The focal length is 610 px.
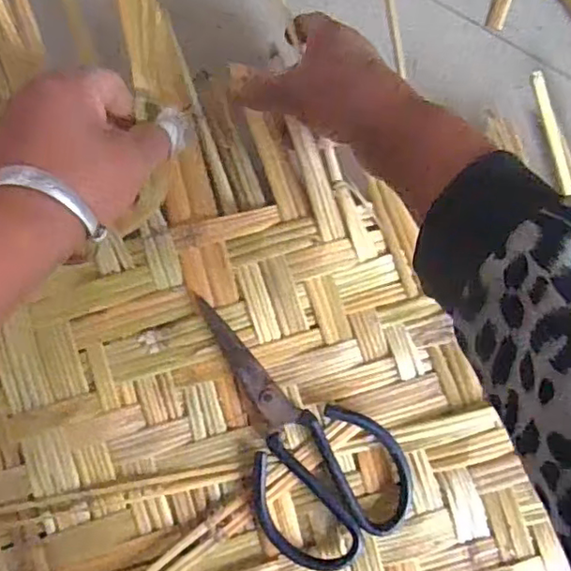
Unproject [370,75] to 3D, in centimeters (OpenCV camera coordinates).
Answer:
(4.5, -11.1, 31.6)

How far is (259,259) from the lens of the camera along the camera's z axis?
0.400 m

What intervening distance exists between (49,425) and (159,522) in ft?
0.308

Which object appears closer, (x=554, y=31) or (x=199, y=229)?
(x=199, y=229)

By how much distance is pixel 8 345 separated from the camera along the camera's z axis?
38.3 cm

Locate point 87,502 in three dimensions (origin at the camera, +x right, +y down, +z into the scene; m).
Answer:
(-0.125, 0.137, 0.389)

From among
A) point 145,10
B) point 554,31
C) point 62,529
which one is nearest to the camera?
point 145,10

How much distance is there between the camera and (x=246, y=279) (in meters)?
0.397

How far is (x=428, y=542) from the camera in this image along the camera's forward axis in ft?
1.325

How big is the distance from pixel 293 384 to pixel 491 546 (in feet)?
0.570

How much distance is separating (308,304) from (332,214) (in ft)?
0.207

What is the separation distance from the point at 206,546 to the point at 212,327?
14.1cm

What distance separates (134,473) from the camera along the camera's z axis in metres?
0.392

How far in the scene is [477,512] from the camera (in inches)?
16.05

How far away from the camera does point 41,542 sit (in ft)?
1.271

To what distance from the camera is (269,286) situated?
0.400 m

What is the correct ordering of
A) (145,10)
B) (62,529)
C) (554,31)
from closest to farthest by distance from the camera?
(145,10) → (62,529) → (554,31)

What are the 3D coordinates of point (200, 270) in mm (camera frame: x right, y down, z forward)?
(-55, -10, 392)

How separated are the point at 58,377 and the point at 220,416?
4.13 inches

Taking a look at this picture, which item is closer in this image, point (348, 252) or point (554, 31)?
point (348, 252)

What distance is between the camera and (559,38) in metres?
0.461

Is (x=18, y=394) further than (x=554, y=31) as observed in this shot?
No

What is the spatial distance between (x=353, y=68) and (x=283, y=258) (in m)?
0.133
